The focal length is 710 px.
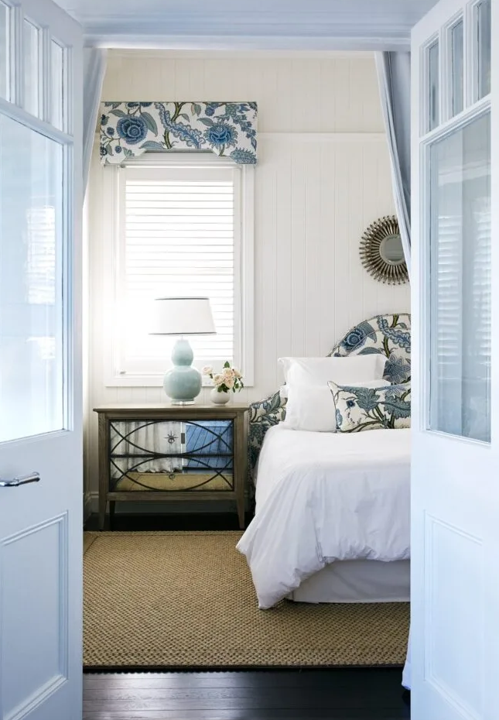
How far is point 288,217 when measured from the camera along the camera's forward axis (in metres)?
5.33

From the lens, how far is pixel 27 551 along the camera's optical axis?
1999mm

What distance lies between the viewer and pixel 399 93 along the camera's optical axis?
266cm

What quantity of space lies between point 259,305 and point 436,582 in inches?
134

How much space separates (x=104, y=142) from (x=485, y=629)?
440cm

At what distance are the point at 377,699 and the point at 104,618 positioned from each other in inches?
51.2

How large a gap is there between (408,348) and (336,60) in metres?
2.22

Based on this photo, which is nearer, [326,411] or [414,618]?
[414,618]

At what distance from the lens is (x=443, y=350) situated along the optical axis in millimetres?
2181

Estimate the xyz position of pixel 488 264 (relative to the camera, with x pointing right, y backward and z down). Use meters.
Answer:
(0.64, -1.92, -0.26)

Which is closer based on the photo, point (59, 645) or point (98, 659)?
point (59, 645)

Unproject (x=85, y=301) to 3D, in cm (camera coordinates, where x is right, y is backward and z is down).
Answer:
(-122, -527, -43)

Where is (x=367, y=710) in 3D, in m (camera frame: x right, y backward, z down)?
(0.40, -2.45, 1.19)

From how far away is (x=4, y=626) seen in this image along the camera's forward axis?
74.6 inches

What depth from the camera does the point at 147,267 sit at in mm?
5328

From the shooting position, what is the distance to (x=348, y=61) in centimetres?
533

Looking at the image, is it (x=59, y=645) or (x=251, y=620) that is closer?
(x=59, y=645)

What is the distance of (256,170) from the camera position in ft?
17.4

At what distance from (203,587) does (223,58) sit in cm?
374

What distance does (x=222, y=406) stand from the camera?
4898 millimetres

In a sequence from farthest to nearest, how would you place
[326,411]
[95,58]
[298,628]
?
[326,411]
[298,628]
[95,58]

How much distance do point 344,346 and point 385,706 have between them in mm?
3100

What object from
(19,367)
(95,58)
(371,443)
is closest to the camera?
(19,367)
